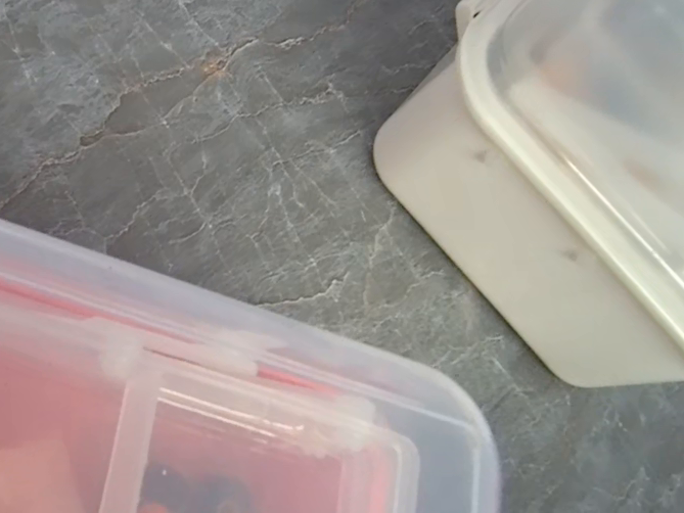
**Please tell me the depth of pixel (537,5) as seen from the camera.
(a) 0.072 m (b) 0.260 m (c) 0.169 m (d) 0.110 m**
b

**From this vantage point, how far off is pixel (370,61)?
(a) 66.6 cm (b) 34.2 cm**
b

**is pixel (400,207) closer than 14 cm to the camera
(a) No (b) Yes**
a

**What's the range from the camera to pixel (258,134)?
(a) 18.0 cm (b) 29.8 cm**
b

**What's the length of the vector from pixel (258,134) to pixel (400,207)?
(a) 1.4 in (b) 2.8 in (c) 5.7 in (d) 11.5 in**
b

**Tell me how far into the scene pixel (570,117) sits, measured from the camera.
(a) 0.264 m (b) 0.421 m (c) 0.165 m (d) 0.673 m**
a

